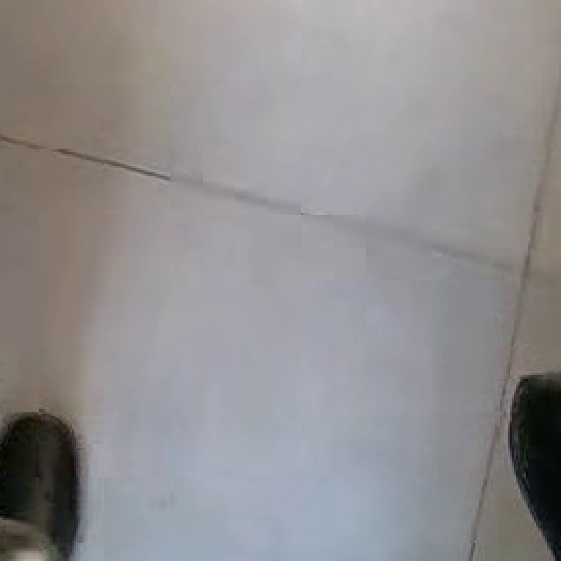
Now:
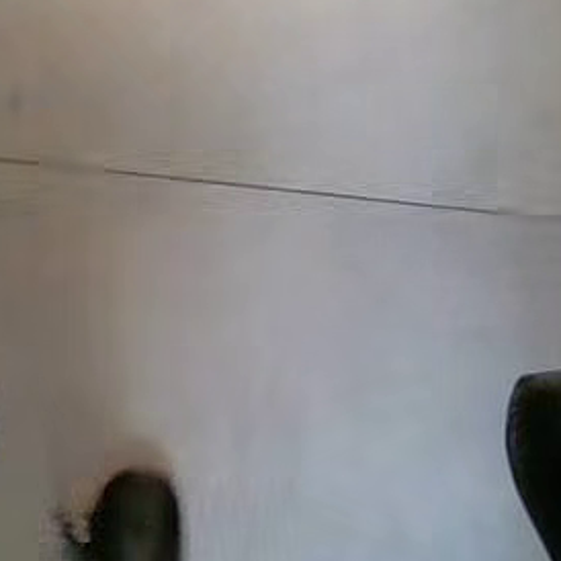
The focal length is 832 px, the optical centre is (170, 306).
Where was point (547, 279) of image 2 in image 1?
[477, 320]
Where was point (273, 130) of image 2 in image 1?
[220, 129]
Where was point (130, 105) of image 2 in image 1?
[75, 83]
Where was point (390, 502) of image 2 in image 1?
[278, 522]
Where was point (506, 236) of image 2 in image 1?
[443, 271]
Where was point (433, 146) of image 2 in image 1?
[383, 167]
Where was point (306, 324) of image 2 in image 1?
[221, 334]
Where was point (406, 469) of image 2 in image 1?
[299, 492]
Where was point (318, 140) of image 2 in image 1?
[265, 146]
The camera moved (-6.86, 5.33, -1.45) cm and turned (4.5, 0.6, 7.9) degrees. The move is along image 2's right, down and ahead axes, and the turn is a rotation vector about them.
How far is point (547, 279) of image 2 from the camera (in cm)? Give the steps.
In image 1: (477, 320)
Lens distortion: small
Corrected for the turn = (477, 320) rotated by (-4.5, -0.6, -7.9) degrees = (471, 343)
Parallax in x = 471 − 547 = -76 px
Pixels from centre = 471 − 170 = 301 px
Depth = (focal length × move right − pixels from centre × move ahead) / parallax = (832 × (-6.86) − 301 × (-1.45)) / (-76) = (-5707.52 − (-436.45)) / (-76) = -5271.07 / (-76) = 69.4 cm
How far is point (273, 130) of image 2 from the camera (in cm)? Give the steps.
In image 1: (220, 129)
Lens distortion: small
Corrected for the turn = (220, 129) rotated by (-4.5, -0.6, -7.9) degrees = (191, 192)
Parallax in x = 191 − 273 = -82 px
Pixels from centre = 191 − 170 = 21 px
Depth = (focal length × move right − pixels from centre × move ahead) / parallax = (832 × (-6.86) − 21 × (-1.45)) / (-82) = (-5707.52 − (-30.45)) / (-82) = -5677.07 / (-82) = 69.2 cm
